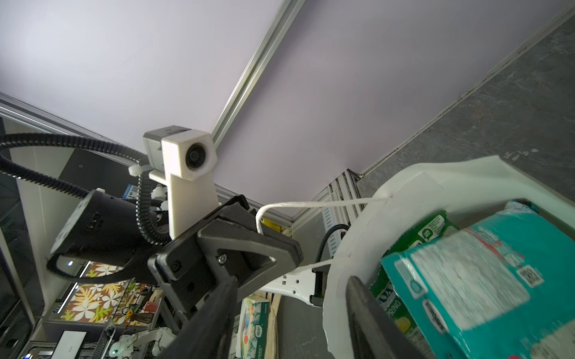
[INFO] gripper advance to level with the teal packet at (484, 284): 34 millimeters
[INFO] the teal packet at (484, 284) left-right relation to gripper: right
[INFO] lens-to-green packet at (436, 227) distance: 181 millimeters
[INFO] the green packet at (436, 227) left/right of gripper: right
